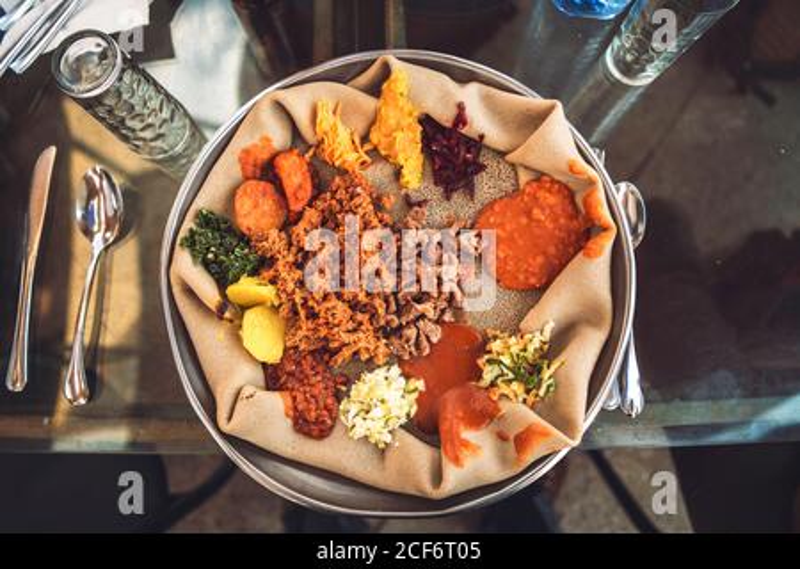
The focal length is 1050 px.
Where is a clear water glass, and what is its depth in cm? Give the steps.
Pixel: (127, 100)
Edges: (63, 41), (192, 160)
Span in the image = sqrt((192 - 63)**2 + (160 - 41)**2) = 176 px
Physical span ~ 13.8 cm
Distance = focal length * physical span / span in the image = 1050 * 13.8 / 176 = 82.3 cm
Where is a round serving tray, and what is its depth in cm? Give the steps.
Pixel: (335, 484)
Edges: (267, 488), (537, 96)
Span in the image = sqrt((537 - 267)**2 + (488 - 96)**2) = 476 px
Physical span ~ 37.6 cm
Distance = focal length * physical span / span in the image = 1050 * 37.6 / 476 = 82.9 cm
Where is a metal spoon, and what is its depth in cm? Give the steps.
Pixel: (100, 235)
Edges: (73, 404), (104, 169)
Span in the image = sqrt((104 - 73)**2 + (404 - 169)**2) = 237 px
Physical span ~ 20.0 cm
Distance = focal length * physical span / span in the image = 1050 * 20.0 / 237 = 88.6 cm
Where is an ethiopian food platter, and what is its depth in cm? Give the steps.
Pixel: (395, 287)
Edges: (182, 372), (612, 194)
Span in the image = sqrt((612 - 182)**2 + (372 - 194)**2) = 465 px
Physical span ~ 37.2 cm
Distance = focal length * physical span / span in the image = 1050 * 37.2 / 465 = 84.0 cm
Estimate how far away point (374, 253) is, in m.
0.843
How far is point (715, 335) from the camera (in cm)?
88.5
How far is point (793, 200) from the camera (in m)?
0.907
